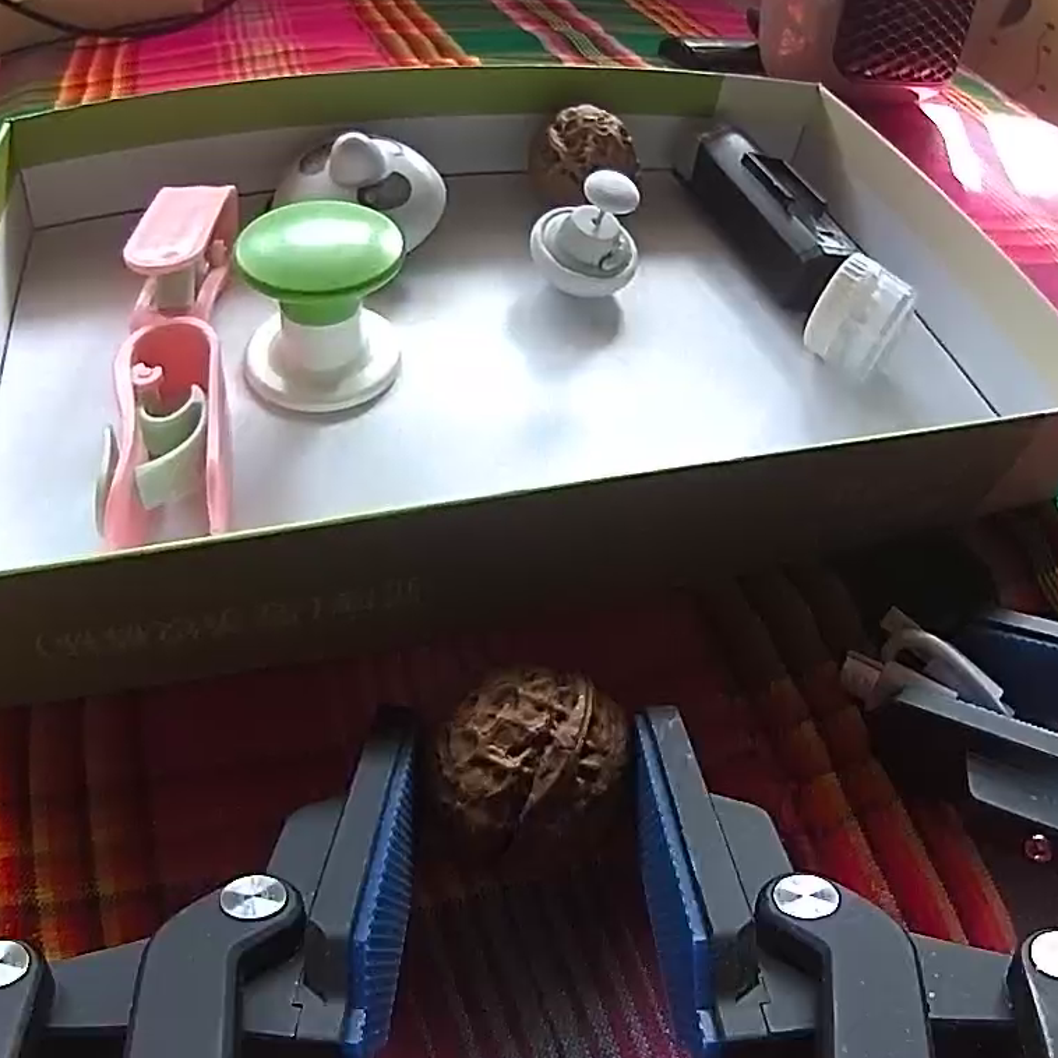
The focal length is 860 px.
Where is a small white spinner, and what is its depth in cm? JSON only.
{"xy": [588, 237], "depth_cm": 18.8}
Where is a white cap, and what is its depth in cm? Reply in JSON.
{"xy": [861, 316], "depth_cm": 18.2}
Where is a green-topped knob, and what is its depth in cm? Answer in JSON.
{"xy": [323, 293], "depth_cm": 14.6}
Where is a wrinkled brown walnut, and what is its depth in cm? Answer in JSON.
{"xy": [528, 768], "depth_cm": 10.6}
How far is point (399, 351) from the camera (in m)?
0.180
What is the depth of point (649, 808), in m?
0.101
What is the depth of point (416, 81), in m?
0.204
